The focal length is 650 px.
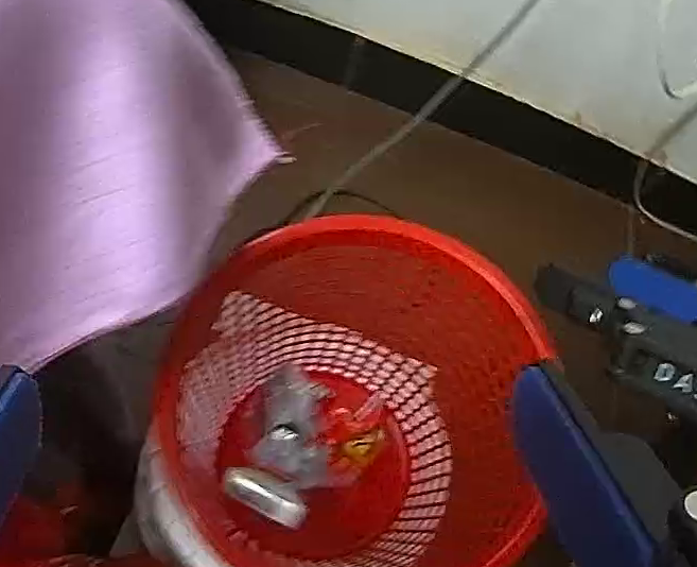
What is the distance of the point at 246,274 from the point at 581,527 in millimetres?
284

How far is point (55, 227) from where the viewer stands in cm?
16.5

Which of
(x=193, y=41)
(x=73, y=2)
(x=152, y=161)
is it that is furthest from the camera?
(x=193, y=41)

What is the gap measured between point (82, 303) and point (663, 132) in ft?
3.691

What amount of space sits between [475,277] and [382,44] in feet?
2.681

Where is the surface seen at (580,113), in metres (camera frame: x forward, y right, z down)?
(1.084, 0.418, -0.289)

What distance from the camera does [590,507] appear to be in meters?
0.087

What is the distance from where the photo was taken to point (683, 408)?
20.7 centimetres

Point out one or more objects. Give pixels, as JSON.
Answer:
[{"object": "red snack wrapper", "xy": [354, 437]}, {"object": "red mesh waste basket", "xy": [489, 535]}]

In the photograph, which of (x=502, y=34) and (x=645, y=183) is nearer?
(x=502, y=34)

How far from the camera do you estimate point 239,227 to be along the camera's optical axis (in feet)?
3.302

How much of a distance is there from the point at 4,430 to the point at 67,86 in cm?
10.0

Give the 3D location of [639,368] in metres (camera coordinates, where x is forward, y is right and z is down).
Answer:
(0.219, 0.105, 0.033)

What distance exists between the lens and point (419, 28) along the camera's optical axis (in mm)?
1028

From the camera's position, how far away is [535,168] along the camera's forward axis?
1.207m

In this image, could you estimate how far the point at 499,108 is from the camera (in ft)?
3.683

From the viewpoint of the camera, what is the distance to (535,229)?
1146mm

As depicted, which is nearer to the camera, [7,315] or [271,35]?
[7,315]
